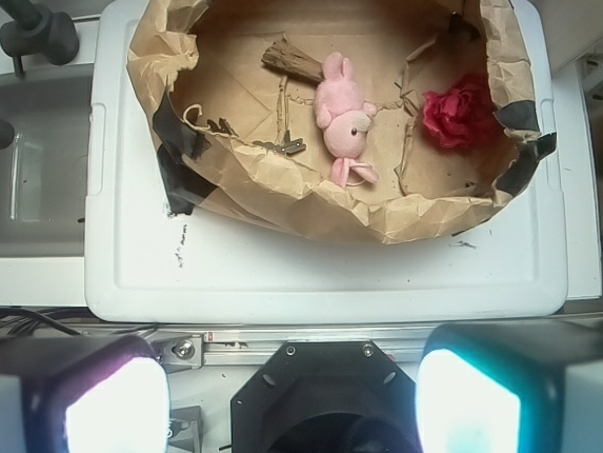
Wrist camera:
Input: How far from the camera would you say the grey tub at (19, 176) is?
Options: 61.0 centimetres | 16.4 centimetres | 31.6 centimetres
Output: 31.6 centimetres
Input: depth of the white lid at (308, 271)
Options: 30.5 centimetres | 14.0 centimetres
Output: 30.5 centimetres
Input: Estimate depth: the point at (570, 89).
Options: 33.2 centimetres | 16.7 centimetres
Output: 33.2 centimetres
Input: Where along the depth axis is the point at (515, 302), counting from the camera?
Options: 16.6 centimetres | 58.8 centimetres | 31.2 centimetres
Output: 31.2 centimetres
